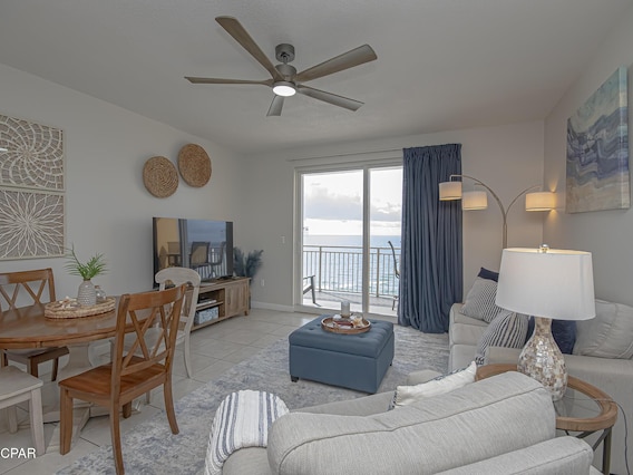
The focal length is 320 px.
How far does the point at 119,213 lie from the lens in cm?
347

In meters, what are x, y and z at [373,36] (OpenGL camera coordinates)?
(0.39, 1.37, -2.16)

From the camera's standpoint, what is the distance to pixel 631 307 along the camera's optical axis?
70.7 inches

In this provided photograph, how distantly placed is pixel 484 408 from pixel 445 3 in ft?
6.94

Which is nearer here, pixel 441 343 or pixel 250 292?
pixel 441 343

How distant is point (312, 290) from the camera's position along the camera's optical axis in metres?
5.65

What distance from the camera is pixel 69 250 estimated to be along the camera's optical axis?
9.91 ft

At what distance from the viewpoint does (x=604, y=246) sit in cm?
219

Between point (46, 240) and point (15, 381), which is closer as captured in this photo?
point (15, 381)

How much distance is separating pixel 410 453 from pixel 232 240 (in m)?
4.34

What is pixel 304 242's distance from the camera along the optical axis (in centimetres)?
529

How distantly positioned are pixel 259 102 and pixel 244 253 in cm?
287

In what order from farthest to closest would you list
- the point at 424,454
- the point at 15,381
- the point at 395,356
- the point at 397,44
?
the point at 395,356, the point at 397,44, the point at 15,381, the point at 424,454

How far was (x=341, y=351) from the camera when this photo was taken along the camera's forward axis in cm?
252

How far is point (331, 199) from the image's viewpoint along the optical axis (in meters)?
5.36

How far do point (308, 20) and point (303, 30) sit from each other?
0.10 m

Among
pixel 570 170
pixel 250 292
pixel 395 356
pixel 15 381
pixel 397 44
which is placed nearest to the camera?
pixel 15 381

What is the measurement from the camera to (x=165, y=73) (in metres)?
2.68

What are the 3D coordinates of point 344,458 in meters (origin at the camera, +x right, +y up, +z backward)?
(0.06, -0.44, -0.63)

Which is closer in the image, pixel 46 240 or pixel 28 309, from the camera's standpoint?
pixel 28 309

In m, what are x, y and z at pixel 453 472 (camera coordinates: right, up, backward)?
(0.28, -0.47, -0.64)

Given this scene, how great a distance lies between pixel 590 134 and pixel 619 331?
1.46m

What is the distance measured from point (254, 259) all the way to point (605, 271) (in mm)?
4266
